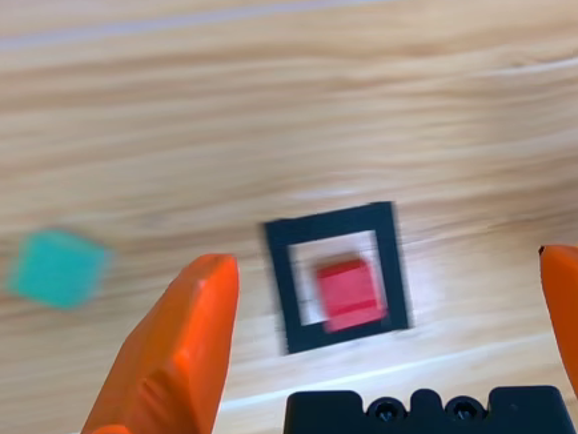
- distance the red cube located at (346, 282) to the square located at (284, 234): 60 mm.
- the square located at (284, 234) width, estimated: 97 mm.
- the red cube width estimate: 42 mm.
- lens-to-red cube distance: 382 mm.
